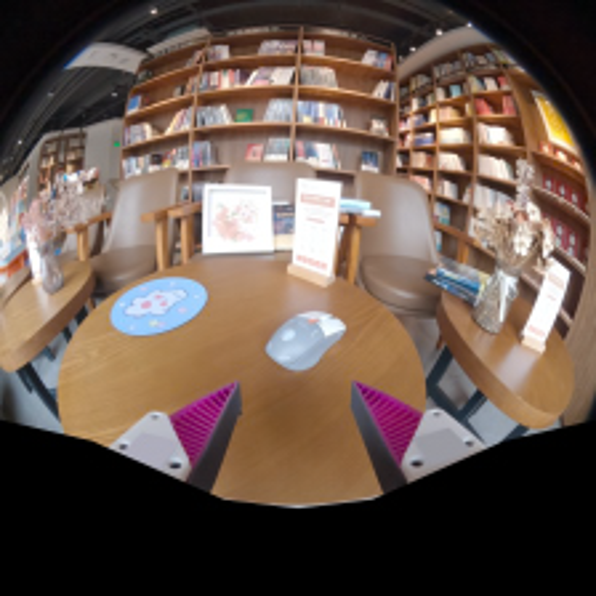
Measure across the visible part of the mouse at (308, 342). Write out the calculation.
Actual size ≈ 6.3 cm
Edge pixels: (288, 321), (321, 355)
Size in pixels = √((321 − 288)² + (355 − 321)²) = 47 px
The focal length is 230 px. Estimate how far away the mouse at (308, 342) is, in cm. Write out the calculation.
Depth = focal length × actual size / size in pixels = 230 × 6.3 / 47 = 30.8 cm
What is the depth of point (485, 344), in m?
0.34
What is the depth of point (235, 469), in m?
0.16
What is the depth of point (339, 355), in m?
0.31
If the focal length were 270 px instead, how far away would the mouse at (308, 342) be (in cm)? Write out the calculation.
Depth = focal length × actual size / size in pixels = 270 × 6.3 / 47 = 36.2 cm
